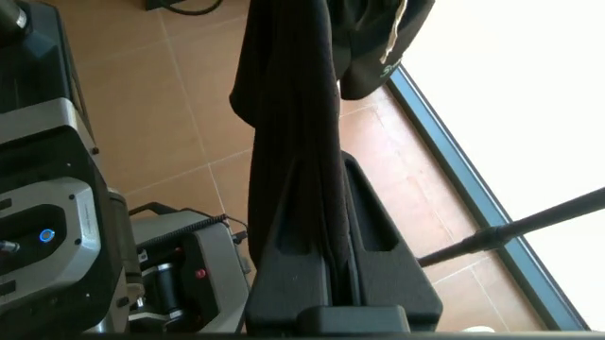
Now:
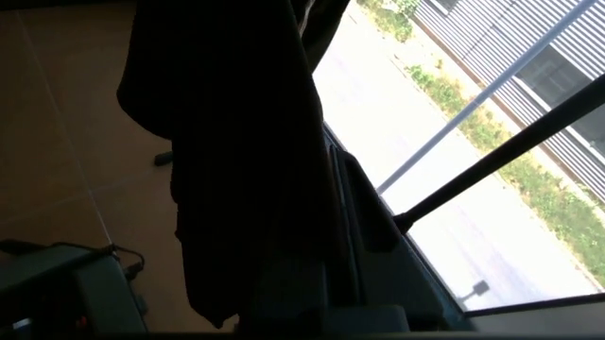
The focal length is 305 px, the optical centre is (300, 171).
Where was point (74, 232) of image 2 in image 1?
[197, 198]
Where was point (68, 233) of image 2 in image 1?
[193, 199]
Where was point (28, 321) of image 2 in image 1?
[168, 266]
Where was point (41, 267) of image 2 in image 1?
[174, 226]
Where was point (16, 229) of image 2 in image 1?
[159, 192]
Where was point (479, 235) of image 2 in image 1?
out of view
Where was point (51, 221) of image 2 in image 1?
[181, 188]
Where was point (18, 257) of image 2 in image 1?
[160, 216]
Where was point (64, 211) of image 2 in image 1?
[190, 180]
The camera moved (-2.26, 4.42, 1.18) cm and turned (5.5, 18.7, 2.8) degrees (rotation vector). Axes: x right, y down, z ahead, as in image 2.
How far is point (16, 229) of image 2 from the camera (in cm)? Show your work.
Same point in image 1: (159, 192)
Lens distortion: too large to triangulate
Depth ≈ 96.4 cm
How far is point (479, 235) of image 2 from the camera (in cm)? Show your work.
Same point in image 1: out of view, so can't triangulate
Depth ≈ 124.3 cm
